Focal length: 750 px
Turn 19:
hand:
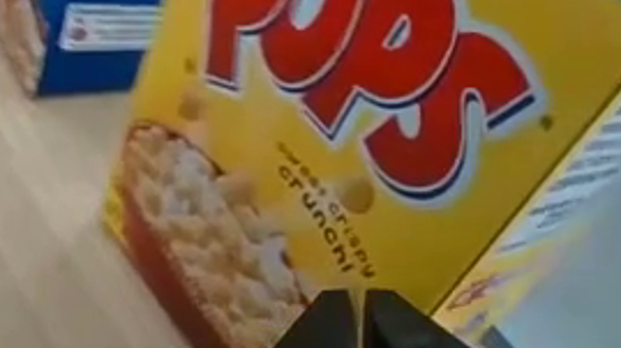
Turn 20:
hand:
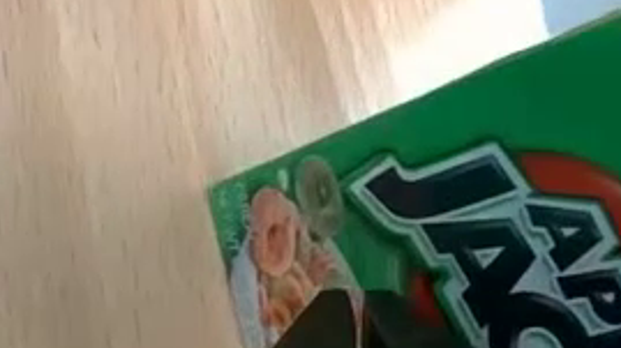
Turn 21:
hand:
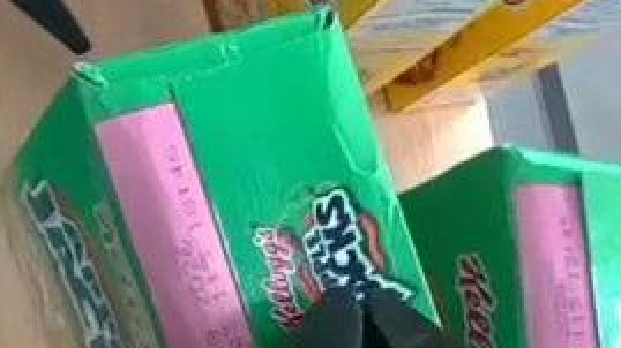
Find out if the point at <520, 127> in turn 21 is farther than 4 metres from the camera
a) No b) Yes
a

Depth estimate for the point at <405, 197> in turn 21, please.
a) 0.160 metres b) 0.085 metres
a

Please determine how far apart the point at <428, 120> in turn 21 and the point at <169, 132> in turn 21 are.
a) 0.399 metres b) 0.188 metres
b

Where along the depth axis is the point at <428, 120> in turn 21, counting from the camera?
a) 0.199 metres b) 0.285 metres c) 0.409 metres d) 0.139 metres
b

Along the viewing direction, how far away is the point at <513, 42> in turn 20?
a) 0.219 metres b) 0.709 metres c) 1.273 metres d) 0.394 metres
a

